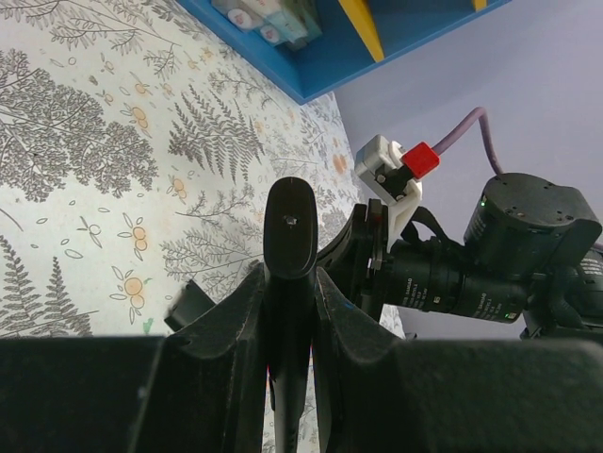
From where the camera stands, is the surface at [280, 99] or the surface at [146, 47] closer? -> The surface at [146, 47] is nearer the lens.
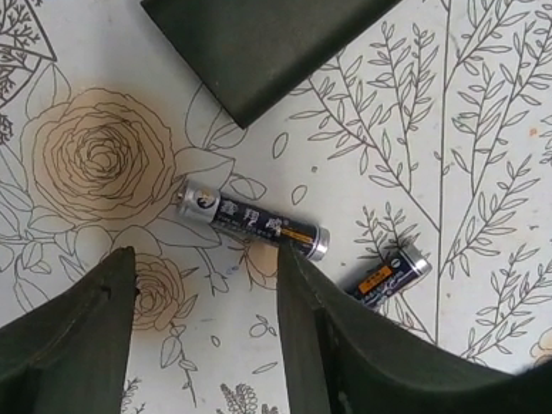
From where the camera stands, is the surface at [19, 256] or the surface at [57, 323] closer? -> The surface at [57, 323] is nearer the lens.
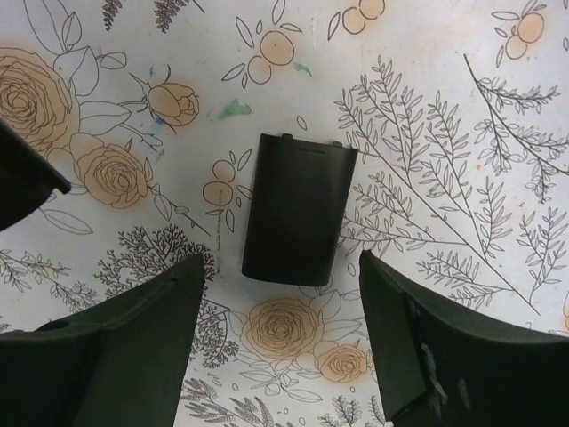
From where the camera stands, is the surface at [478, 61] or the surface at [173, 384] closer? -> The surface at [173, 384] is nearer the lens.
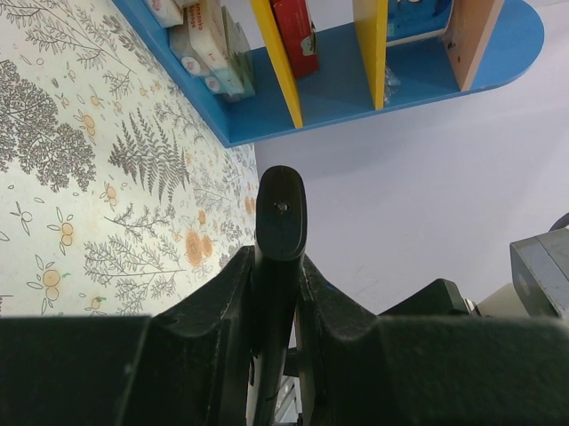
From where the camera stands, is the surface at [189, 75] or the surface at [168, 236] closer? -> The surface at [168, 236] is nearer the lens.
